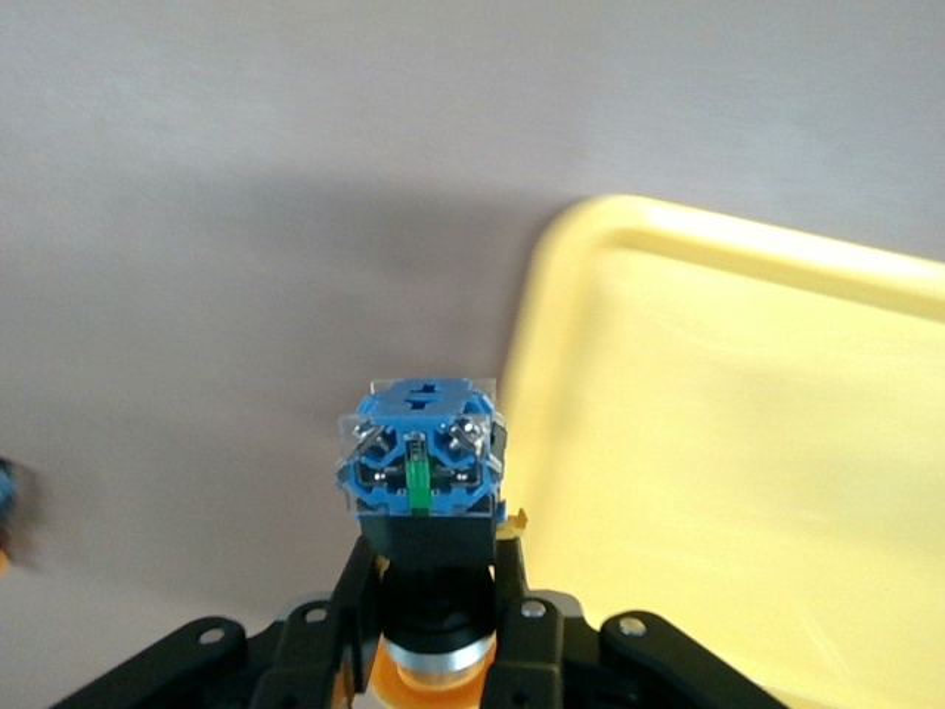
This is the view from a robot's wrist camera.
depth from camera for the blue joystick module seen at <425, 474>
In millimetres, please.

119 millimetres

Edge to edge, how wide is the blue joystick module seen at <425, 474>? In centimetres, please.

3.5 centimetres

